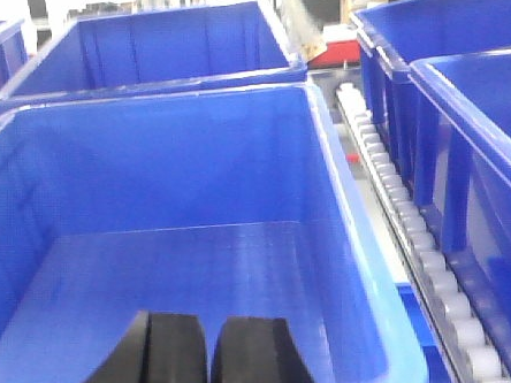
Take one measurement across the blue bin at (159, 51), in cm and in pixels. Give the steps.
Physical size ≈ 34.0 cm
Edge pixels: (24, 66), (286, 39)
Apparent size = √((286 − 24)² + (66 − 39)²) = 263 px
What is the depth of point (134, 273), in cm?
59.0
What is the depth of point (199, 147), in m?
0.61
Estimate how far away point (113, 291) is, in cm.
56.8
